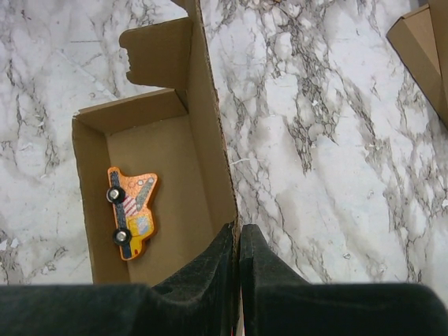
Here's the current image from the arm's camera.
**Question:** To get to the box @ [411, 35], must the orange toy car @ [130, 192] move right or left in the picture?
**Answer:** right

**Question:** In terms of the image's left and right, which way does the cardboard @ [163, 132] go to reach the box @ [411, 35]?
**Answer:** right

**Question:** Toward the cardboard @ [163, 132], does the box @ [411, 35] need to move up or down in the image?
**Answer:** down

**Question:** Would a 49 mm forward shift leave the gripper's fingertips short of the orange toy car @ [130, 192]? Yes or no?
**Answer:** yes

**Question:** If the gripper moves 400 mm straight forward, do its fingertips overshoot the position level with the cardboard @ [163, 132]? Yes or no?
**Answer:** yes

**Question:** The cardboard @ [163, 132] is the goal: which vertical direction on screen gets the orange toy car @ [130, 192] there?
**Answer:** up

